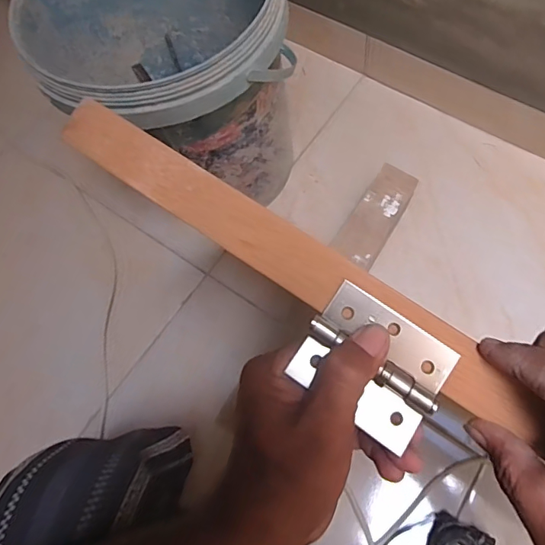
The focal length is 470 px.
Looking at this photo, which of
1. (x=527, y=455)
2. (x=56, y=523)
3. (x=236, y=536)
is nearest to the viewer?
(x=527, y=455)

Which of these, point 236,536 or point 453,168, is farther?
point 453,168

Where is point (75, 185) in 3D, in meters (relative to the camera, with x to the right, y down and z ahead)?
(-0.347, -0.167, 0.881)

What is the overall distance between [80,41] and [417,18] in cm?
51.7

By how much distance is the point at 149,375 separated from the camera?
2.525 feet

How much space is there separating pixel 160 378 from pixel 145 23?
547mm

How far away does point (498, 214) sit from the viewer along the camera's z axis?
29.48 inches

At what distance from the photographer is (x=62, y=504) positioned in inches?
14.62

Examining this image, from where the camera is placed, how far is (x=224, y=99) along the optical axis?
0.514 metres

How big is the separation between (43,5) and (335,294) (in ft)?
1.870

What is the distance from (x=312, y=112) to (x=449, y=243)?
35.8 centimetres

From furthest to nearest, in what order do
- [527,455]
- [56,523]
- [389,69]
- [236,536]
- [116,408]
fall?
[389,69] → [116,408] → [56,523] → [236,536] → [527,455]

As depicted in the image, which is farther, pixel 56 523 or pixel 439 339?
pixel 56 523

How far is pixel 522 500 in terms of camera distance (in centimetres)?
21.8

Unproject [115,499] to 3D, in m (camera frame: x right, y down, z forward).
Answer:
(-0.109, 0.160, 0.379)

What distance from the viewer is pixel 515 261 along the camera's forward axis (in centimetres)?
72.5

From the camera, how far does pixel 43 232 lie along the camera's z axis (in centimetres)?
86.5

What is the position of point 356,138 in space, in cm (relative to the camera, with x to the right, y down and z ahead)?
(16.3, -25.7, 83.8)

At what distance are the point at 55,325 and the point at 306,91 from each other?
0.604m

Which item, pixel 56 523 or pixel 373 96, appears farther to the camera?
pixel 373 96

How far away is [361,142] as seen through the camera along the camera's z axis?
2.730ft

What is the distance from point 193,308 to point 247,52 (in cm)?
42.6

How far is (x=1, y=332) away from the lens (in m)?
0.843
